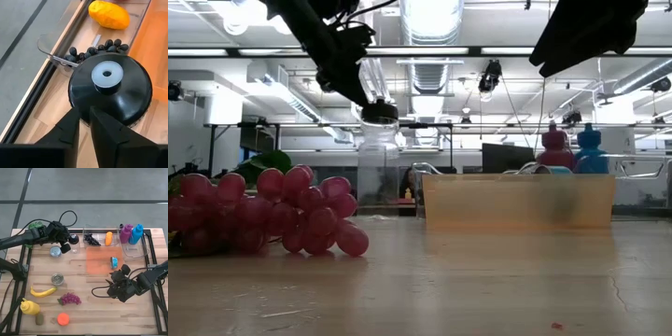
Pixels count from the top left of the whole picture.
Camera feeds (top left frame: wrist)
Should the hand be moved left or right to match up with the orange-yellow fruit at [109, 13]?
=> Right.
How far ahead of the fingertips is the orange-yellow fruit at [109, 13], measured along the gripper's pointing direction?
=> 29.7 centimetres.
